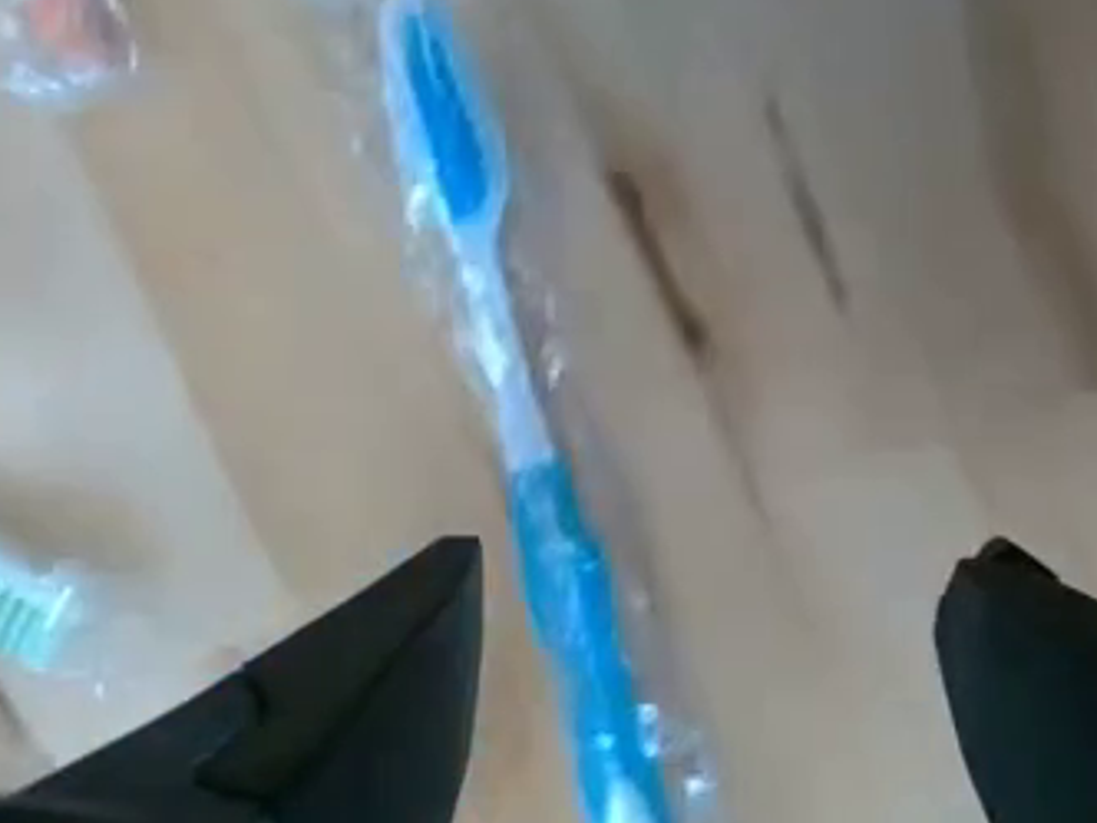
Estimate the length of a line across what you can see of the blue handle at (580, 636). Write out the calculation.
True span ~ 5.0 cm
Endpoints: (539, 468), (617, 782)
Apparent span = sqrt((617 - 539)**2 + (782 - 468)**2) = 324 px
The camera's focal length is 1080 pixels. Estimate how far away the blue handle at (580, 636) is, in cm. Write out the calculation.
Distance from the camera = focal length * true span / apparent span = 1080 * 5.0 / 324 = 16.7 cm
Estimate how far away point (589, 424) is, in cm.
15.3
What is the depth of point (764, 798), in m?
0.163
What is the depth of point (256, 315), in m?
0.163
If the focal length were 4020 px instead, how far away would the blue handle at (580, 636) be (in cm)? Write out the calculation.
Distance from the camera = focal length * true span / apparent span = 4020 * 5.0 / 324 = 62.0 cm
